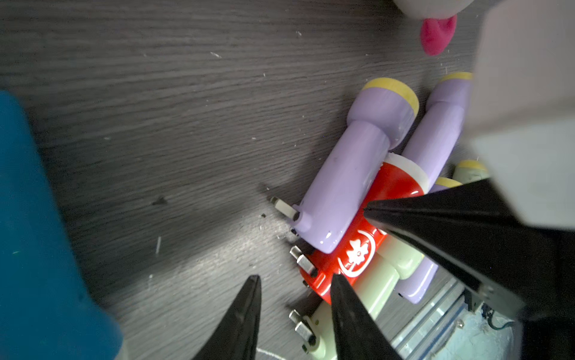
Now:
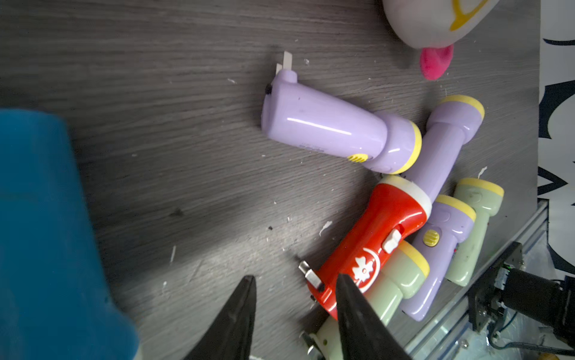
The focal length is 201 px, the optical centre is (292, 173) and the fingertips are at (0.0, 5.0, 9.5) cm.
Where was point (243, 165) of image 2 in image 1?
[232, 149]
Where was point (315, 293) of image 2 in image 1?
[307, 278]
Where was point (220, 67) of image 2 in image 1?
[201, 39]
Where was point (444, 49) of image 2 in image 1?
[446, 20]
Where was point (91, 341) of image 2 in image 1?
[65, 343]
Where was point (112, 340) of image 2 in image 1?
[90, 340]
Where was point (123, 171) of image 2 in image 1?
[95, 156]
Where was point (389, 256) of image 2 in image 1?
[384, 237]
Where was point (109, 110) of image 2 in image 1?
[73, 87]
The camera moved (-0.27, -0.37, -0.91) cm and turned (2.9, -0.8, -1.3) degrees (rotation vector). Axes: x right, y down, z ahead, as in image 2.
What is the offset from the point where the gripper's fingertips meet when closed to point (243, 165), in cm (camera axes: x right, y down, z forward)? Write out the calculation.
In image 1: (232, 149)
Lens distortion: small
Corrected for the turn = (232, 149) rotated by (-2.9, 0.8, 1.3) degrees = (236, 158)
Parallax in x = 236 - 243 = -7 px, too small to triangulate
Depth ≈ 13.5 cm
Right of the camera = (x - centre x) · depth / focal length = (243 - 292) · 13.5 / 201 = -3.3 cm
Down from the camera = (y - centre y) · depth / focal length = (165 - 173) · 13.5 / 201 = -0.5 cm
Offset = (right, down, depth) - fingertips = (-3.3, -0.5, 13.5) - (0.0, 5.0, 9.5) = (-3.3, -5.5, 4.0) cm
Between the fingers? no
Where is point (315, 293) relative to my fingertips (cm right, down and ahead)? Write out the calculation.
In image 1: (307, 278)
Lens distortion: small
Corrected for the turn = (307, 278) rotated by (-2.9, 0.8, 1.3) degrees = (308, 292)
Parallax in x = 308 - 315 = -7 px, too small to triangulate
Depth ≈ 14.5 cm
Right of the camera ≈ 1.6 cm
Down from the camera ≈ 8.2 cm
Offset = (right, down, depth) - fingertips = (1.6, 8.2, 14.5) - (0.0, 5.0, 9.5) = (1.6, 3.2, 5.0) cm
Between the fingers? no
